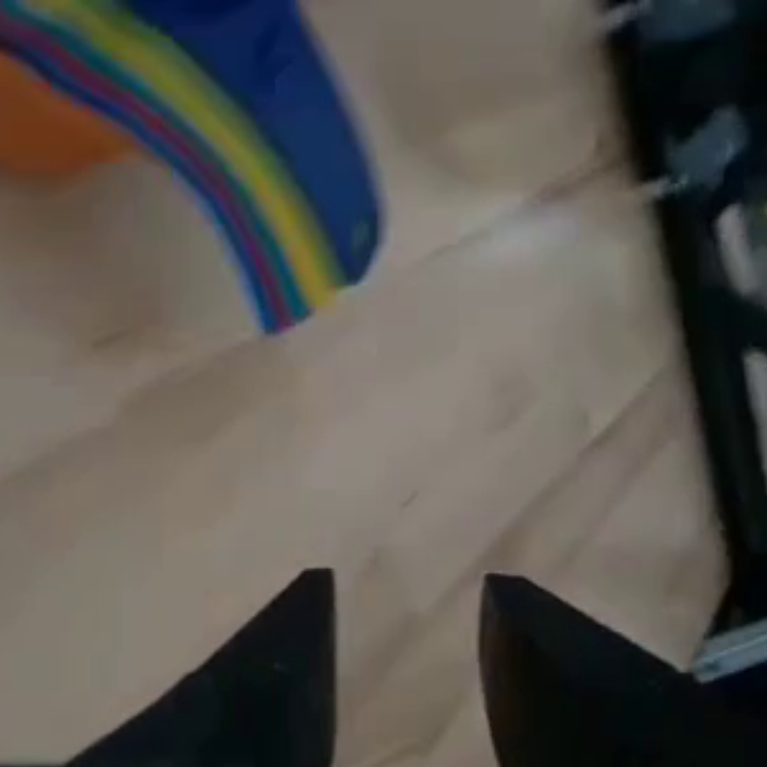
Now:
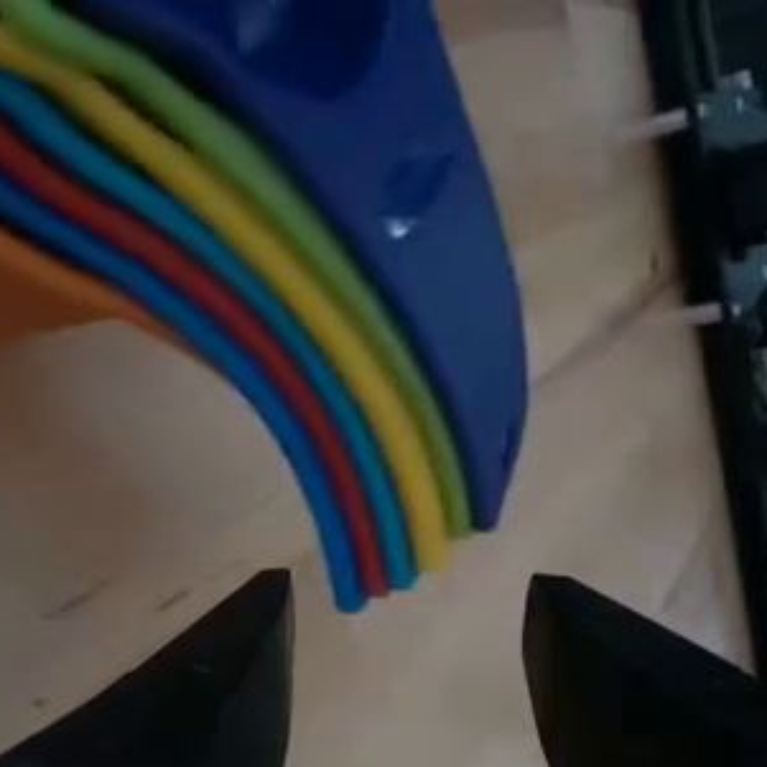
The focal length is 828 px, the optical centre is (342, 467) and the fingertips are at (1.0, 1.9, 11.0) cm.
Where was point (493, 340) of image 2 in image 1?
[336, 154]
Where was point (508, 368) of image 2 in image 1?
[350, 173]
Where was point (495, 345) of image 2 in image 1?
[339, 158]
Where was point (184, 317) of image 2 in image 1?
[159, 146]
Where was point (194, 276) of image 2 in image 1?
[160, 122]
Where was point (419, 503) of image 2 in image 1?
[300, 264]
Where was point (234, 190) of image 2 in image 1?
[170, 73]
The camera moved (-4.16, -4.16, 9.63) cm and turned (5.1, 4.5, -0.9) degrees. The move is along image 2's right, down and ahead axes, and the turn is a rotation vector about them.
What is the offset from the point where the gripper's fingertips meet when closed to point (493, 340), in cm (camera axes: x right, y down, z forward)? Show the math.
Match in image 1: (336, 154)
Lens distortion: small
With the camera's turn undone = (336, 154) rotated by (-5.1, -4.5, 0.9) degrees = (276, 234)
Shift in x = 276 − 493 = -217 px
Pixels from centre = 276 − 342 = -66 px
Depth = (focal length × move right − pixels from centre × move ahead) / shift = (828 × (-4.16) − (-66) × 9.63) / (-217) = (-3444.48 − (-635.58)) / (-217) = -2808.9 / (-217) = 12.9 cm
Right of the camera = (x − centre x) × depth / focal length = (493 − 342) × 12.9 / 828 = 2.4 cm
Down from the camera = (y − centre y) × depth / focal length = (340 − 467) × 12.9 / 828 = -2.0 cm
Offset = (right, down, depth) − fingertips = (2.4, -2.0, 12.9) − (1.0, 1.9, 11.0) = (1.4, -3.9, 1.9) cm
Between the fingers? no
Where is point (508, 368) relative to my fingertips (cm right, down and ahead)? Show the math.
Match in image 1: (350, 173)
Lens distortion: small
With the camera's turn undone = (350, 173) rotated by (-5.1, -4.5, 0.9) degrees = (289, 253)
Shift in x = 289 − 508 = -219 px
Pixels from centre = 289 − 342 = -53 px
Depth = (focal length × move right − pixels from centre × move ahead) / shift = (828 × (-4.16) − (-53) × 9.63) / (-219) = (-3444.48 − (-510.39)) / (-219) = -2934.09 / (-219) = 13.4 cm
Right of the camera = (x − centre x) × depth / focal length = (508 − 342) × 13.4 / 828 = 2.7 cm
Down from the camera = (y − centre y) × depth / focal length = (368 − 467) × 13.4 / 828 = -1.6 cm
Offset = (right, down, depth) − fingertips = (2.7, -1.6, 13.4) − (1.0, 1.9, 11.0) = (1.7, -3.5, 2.4) cm
Between the fingers? no
